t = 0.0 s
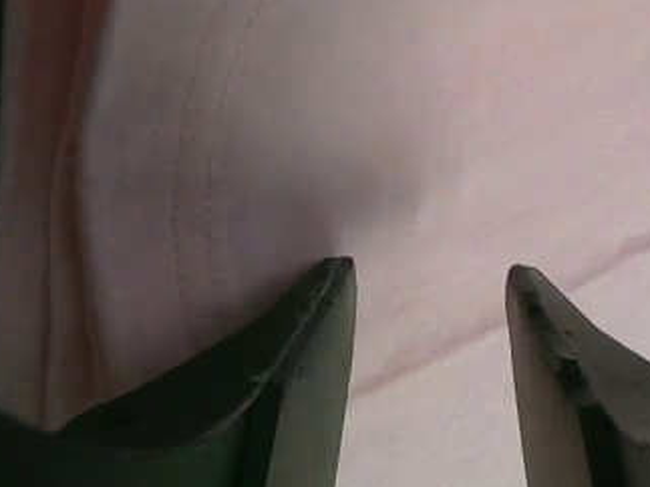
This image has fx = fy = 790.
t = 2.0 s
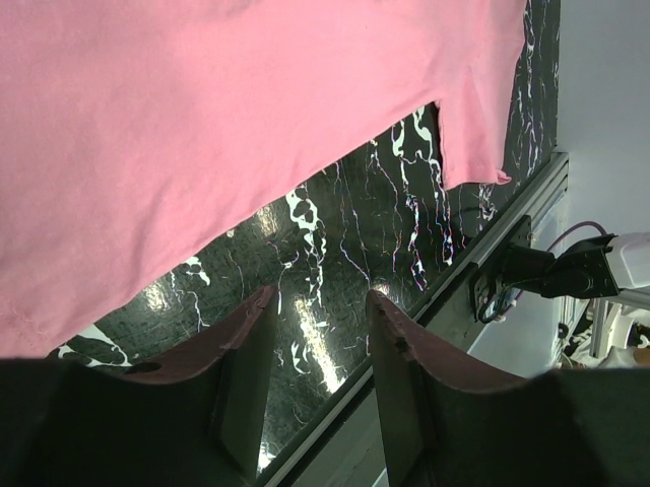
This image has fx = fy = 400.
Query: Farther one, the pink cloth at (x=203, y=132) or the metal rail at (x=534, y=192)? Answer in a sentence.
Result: The metal rail is farther.
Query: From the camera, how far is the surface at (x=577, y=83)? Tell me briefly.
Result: Looks like 663 millimeters.
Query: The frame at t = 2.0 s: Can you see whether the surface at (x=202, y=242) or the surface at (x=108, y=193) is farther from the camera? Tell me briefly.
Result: The surface at (x=202, y=242).
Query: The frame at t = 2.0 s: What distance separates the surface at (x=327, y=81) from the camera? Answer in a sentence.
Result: It's about 286 millimeters away.
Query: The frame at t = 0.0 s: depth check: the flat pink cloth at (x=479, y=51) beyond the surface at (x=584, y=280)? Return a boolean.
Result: false
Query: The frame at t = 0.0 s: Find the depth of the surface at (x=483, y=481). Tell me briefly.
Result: Roughly 233 millimeters from the viewpoint.
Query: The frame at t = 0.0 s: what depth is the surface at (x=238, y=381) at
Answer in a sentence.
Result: The surface at (x=238, y=381) sits about 90 millimeters away.
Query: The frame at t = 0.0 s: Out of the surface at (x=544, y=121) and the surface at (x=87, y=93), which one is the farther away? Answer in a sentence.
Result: The surface at (x=544, y=121) is farther.
